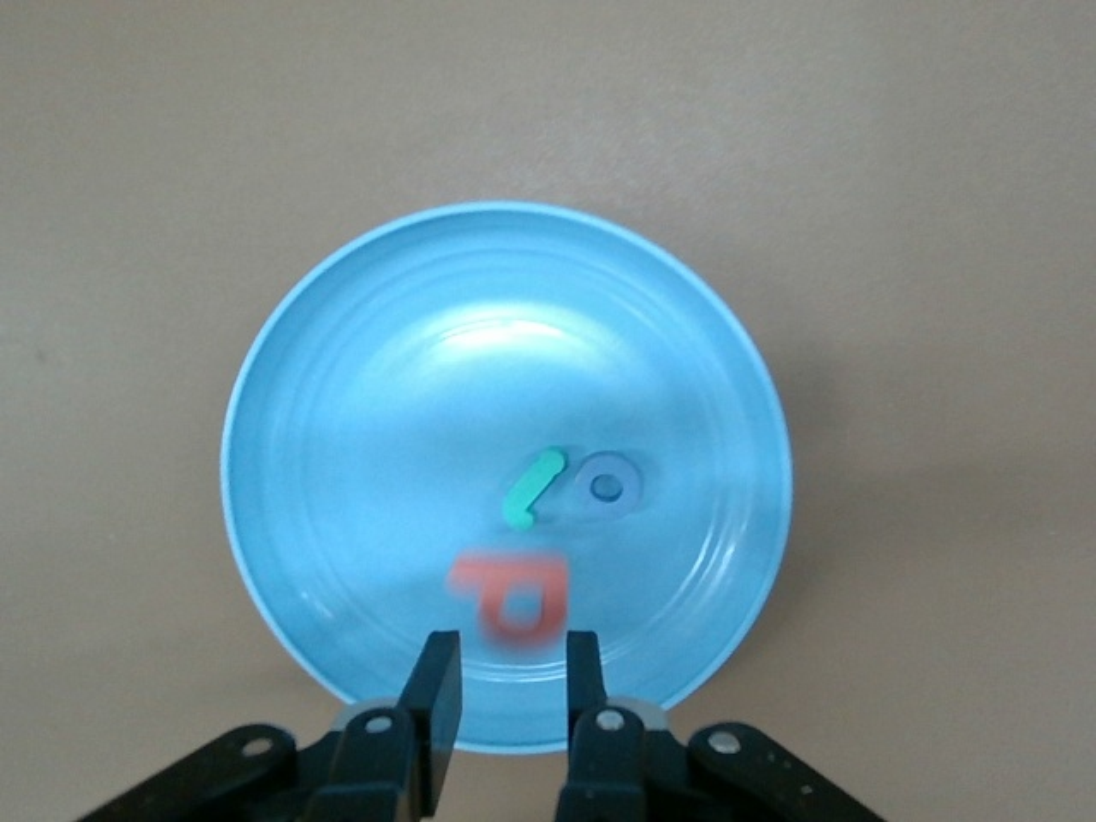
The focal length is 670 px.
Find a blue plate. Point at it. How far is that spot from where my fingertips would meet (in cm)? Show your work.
Where the fingertips would meet: pixel (511, 669), depth ~ 16.4 cm
Blue plate: pixel (343, 428), depth ~ 24.5 cm
Forward = object depth - fingertip depth = 24.5 - 16.4 = 8.1 cm
Right of the fingertips ~ -6.7 cm
Down from the fingertips ~ -5.8 cm
Distance = sqrt(forward**2 + right**2 + down**2) = sqrt(8.1**2 + (-6.7)**2 + (-5.8)**2) = 12.0 cm
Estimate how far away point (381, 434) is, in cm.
24.5
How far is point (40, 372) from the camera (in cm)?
25.3
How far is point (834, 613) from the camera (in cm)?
25.7
